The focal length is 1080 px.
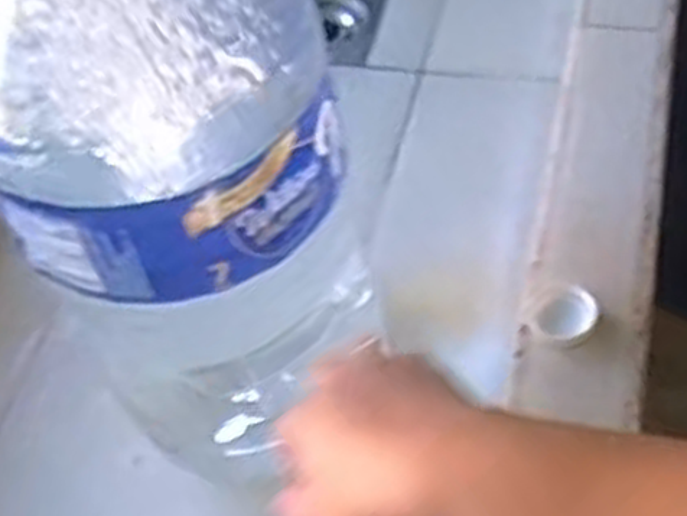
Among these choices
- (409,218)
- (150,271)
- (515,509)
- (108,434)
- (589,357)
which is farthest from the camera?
(409,218)

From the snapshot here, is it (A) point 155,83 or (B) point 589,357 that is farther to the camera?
(B) point 589,357

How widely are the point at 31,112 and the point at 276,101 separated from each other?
0.10 m

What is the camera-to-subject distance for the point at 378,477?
43.8 cm

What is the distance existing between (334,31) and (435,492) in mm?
574

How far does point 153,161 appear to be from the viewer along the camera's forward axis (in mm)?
490

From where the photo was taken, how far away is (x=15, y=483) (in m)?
0.70

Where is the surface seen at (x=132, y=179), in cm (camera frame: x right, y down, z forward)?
(-9.0, -3.4, 48.6)

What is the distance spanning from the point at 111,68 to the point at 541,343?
0.997 feet

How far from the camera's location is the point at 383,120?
85.8cm

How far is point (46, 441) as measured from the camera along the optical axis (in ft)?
2.35

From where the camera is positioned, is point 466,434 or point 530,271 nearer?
point 466,434

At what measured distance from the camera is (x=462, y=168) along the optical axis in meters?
0.80

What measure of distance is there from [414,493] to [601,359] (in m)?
0.23

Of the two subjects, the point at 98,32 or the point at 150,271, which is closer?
the point at 98,32

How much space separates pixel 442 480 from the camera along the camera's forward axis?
0.42m

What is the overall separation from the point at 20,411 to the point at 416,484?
15.12 inches

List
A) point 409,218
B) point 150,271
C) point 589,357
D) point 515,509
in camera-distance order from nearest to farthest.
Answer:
point 515,509 → point 150,271 → point 589,357 → point 409,218

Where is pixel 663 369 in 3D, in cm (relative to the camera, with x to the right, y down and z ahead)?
(42.3, 14.9, 139.4)

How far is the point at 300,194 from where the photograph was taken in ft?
1.68

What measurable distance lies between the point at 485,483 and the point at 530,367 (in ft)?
0.73

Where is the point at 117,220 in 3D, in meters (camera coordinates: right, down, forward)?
(-0.095, -0.016, 0.479)

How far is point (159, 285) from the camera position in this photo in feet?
1.68
